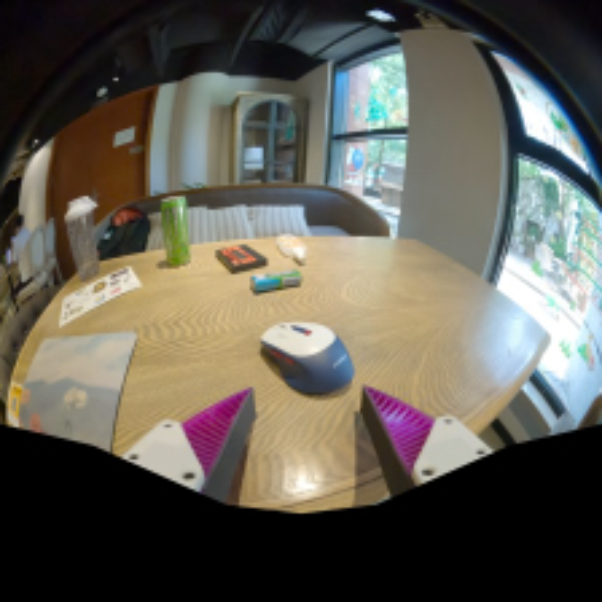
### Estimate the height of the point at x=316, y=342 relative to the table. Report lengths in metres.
It's 0.036 metres up.

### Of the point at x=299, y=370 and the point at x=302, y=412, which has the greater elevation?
It's the point at x=299, y=370.

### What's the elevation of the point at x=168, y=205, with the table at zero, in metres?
It's 0.137 metres up.

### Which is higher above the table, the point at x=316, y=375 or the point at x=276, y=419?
The point at x=316, y=375 is higher.

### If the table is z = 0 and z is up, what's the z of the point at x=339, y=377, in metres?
It's 0.019 metres up.

